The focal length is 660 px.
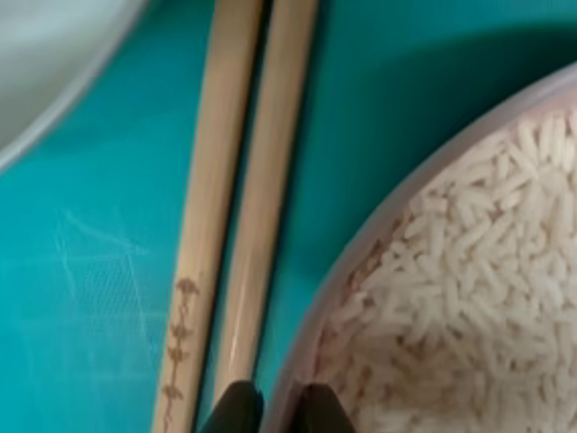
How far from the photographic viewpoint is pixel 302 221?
11.7 centimetres

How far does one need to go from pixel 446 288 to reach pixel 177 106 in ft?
0.178

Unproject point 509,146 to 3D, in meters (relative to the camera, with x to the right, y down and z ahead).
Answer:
(0.033, -0.010, 0.098)

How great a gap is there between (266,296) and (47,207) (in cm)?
4.4

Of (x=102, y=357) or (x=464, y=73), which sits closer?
(x=464, y=73)

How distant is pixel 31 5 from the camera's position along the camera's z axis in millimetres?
111

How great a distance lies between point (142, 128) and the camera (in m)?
0.115

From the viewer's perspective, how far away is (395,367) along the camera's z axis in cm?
10.6

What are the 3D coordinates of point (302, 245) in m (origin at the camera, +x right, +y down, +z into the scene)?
(0.002, 0.005, 0.118)

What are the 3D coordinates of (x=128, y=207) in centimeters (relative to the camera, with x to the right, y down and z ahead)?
(-2.9, -0.2, 12.0)

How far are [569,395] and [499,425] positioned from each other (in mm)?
12

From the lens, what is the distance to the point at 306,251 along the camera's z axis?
0.118 metres

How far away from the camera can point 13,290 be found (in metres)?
0.129

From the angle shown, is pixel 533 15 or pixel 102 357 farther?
pixel 102 357

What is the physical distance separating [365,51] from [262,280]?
0.044 meters

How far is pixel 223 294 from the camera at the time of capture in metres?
0.121

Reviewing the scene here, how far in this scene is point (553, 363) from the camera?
0.106 meters

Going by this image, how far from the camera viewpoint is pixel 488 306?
0.103 m

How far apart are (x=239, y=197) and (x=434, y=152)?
34 millimetres

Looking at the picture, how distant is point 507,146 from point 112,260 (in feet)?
0.239
